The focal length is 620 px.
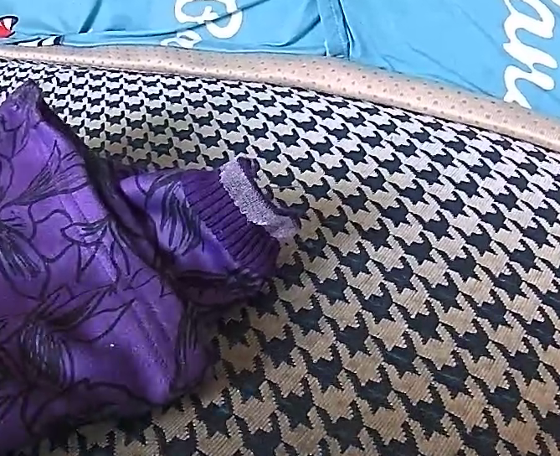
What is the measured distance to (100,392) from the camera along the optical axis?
23.2cm

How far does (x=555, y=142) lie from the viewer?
387 millimetres

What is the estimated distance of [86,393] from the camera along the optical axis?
0.229 m

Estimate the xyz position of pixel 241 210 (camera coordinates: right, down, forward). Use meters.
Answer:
(-0.017, -0.008, 0.275)

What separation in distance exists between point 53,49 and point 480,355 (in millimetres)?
548

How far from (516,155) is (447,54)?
0.339 ft

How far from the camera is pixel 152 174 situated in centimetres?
29.8

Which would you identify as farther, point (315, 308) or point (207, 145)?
point (207, 145)

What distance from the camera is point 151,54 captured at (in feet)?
1.842

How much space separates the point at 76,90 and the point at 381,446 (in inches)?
17.51

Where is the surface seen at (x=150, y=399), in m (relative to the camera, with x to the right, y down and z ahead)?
(-0.052, 0.068, 0.239)

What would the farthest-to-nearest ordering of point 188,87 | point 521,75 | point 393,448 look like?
point 188,87 → point 521,75 → point 393,448

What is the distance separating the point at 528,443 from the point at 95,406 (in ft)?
0.564

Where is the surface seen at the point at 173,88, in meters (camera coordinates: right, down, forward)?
(-0.085, -0.120, 0.515)

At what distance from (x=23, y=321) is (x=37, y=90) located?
182 millimetres

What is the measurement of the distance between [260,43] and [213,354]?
33.5cm

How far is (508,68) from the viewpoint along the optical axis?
0.420m

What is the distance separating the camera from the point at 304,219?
34.4cm

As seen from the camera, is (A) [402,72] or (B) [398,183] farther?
(A) [402,72]

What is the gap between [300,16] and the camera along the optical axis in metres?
0.494

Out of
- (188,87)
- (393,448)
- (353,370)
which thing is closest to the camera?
(393,448)

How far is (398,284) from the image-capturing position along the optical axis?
0.296 m

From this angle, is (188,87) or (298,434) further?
(188,87)
